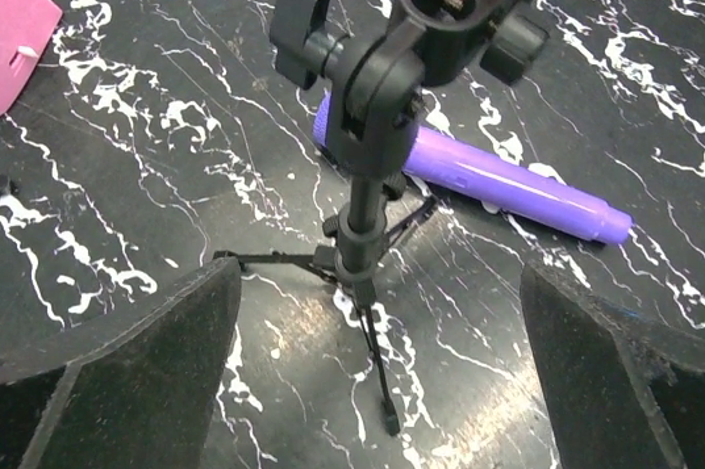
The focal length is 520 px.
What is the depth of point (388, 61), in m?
0.10
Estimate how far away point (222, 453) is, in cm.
31.9
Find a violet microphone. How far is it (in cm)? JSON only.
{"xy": [443, 160], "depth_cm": 35.5}
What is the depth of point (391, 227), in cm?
37.1
